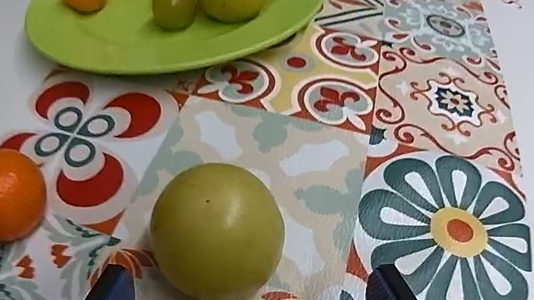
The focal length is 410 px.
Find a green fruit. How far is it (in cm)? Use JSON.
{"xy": [217, 224], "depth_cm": 12.5}
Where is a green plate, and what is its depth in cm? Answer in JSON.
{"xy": [118, 41], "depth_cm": 24.1}
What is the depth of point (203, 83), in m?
0.224
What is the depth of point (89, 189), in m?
0.179
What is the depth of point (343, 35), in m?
0.256
